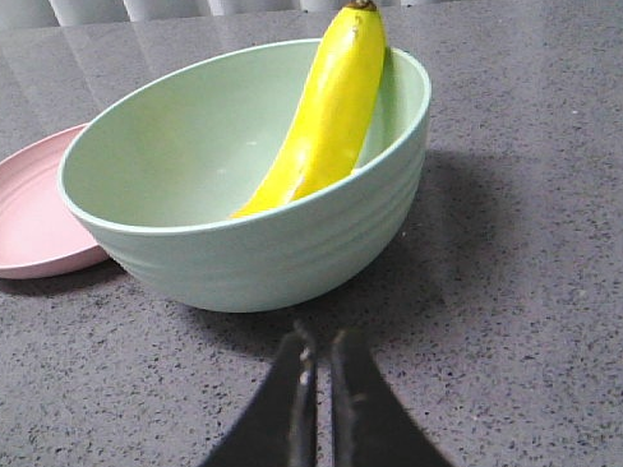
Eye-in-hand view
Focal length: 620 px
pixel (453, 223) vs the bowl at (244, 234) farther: Pixel (453, 223).
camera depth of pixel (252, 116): 418 mm.
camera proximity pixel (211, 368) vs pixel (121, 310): Pixel (211, 368).
